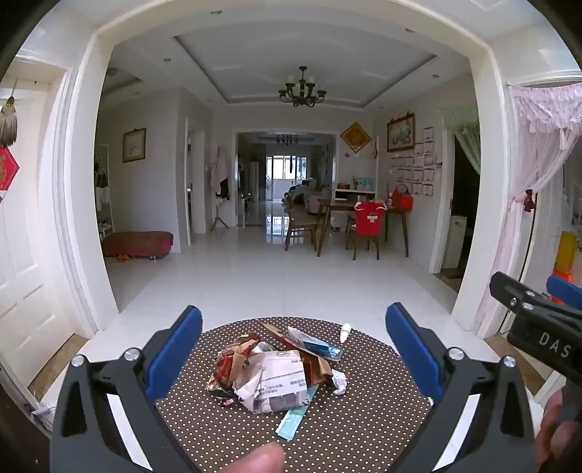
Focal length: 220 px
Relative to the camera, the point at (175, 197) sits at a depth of 299.7 centimeters.
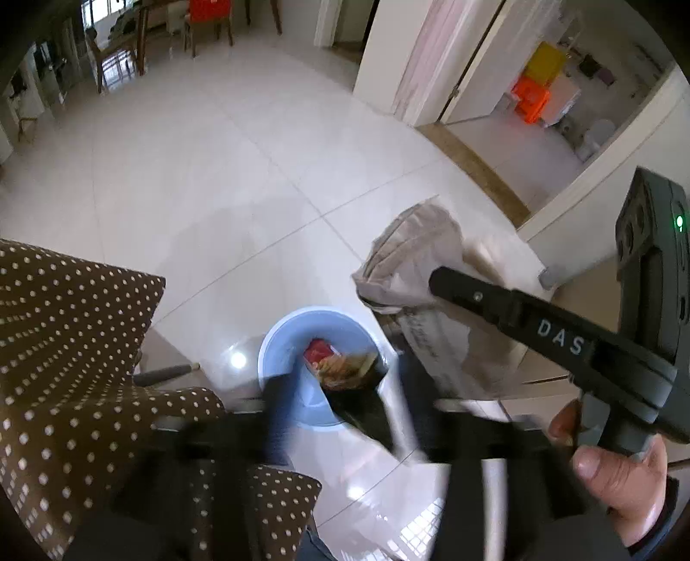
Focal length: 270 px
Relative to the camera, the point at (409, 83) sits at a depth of 109.8 centimeters.
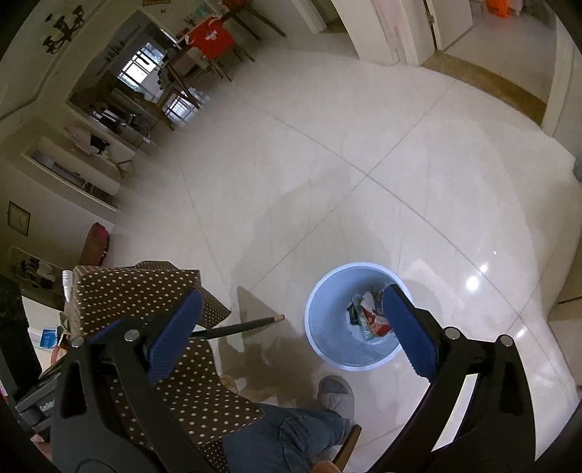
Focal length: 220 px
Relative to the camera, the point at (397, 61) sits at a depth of 102.6 centimeters.
